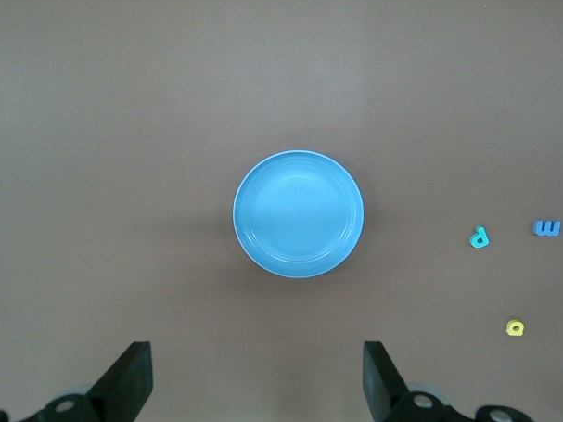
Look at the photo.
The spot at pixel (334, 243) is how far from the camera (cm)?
Approximately 56.0 cm.
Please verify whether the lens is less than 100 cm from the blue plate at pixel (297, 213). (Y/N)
Y
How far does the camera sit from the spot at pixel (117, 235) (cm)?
The camera is 57.6 cm from the spot at pixel (117, 235).
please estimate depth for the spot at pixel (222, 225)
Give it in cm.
The spot at pixel (222, 225) sits about 57.0 cm away.
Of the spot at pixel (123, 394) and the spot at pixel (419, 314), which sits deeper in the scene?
The spot at pixel (419, 314) is farther.
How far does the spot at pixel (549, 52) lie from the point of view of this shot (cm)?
It's roughly 51.4 cm from the lens.
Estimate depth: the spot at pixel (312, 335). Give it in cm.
Roughly 60.3 cm.
